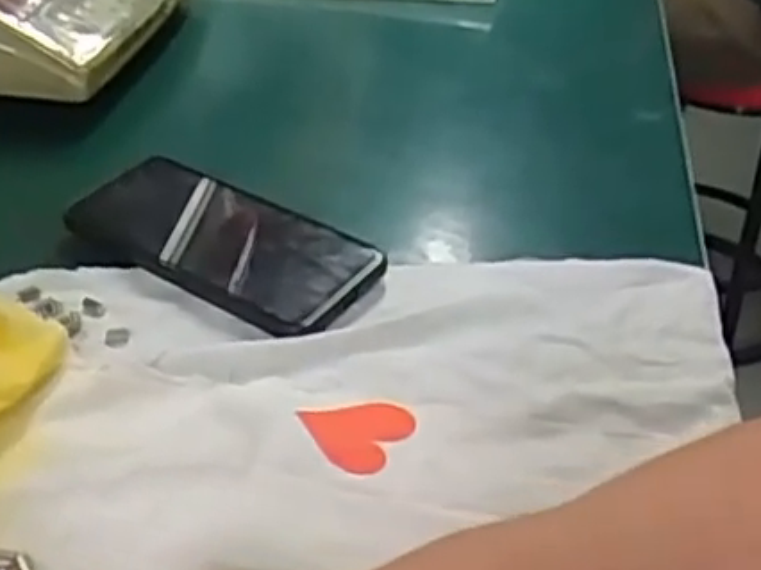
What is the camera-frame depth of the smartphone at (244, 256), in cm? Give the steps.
Edges: (93, 191), (353, 303)
Physical size across the line of sight ≈ 14.6 cm
Size in the image = sqrt((353 - 93)^2 + (303 - 191)^2) = 283 px
Focal length ≈ 1030 px
Depth = focal length * physical size / size in the image = 1030 * 14.6 / 283 = 53.1 cm
